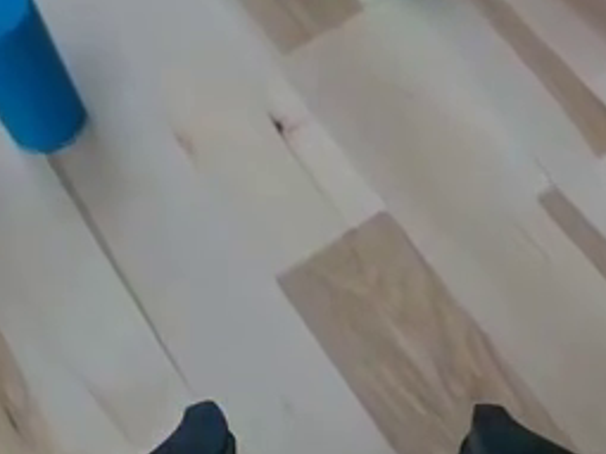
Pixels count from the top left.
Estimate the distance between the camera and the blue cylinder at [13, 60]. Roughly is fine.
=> ~24 centimeters.
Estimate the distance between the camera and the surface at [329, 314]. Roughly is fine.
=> ~25 centimeters.
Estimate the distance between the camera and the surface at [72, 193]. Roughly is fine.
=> ~27 centimeters.
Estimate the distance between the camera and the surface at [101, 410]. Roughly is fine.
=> ~24 centimeters.
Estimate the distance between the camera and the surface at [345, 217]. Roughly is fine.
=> ~27 centimeters.
